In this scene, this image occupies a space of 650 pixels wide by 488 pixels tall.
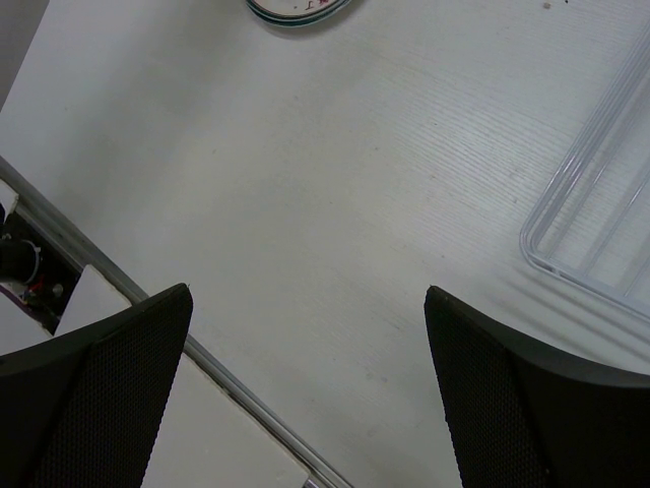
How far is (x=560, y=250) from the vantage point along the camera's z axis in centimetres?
33.9

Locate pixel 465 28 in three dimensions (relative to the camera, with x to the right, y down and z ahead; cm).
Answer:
(13.7, -21.6, 38.5)

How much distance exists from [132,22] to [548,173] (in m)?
0.585

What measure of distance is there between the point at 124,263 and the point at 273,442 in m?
0.308

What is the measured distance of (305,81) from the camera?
449 mm

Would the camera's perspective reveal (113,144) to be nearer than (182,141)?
No

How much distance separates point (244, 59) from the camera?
19.09 inches

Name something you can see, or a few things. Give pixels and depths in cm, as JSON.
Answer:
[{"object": "metal rail", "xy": [244, 391], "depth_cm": 44.8}, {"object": "rack", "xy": [584, 239], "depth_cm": 33.3}]

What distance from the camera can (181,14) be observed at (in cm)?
53.1

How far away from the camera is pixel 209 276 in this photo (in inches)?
18.85

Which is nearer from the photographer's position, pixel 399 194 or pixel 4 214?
pixel 399 194

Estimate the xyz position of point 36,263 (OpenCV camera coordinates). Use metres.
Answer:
(-0.420, 0.020, 0.571)

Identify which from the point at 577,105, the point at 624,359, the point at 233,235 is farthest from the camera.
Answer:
the point at 233,235

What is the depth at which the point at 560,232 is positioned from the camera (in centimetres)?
34.1

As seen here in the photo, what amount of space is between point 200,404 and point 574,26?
0.539 meters

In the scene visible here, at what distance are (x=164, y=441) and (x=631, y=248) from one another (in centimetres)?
52.7

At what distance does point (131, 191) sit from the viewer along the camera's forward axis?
0.541m

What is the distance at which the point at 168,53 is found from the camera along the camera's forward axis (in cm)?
53.5
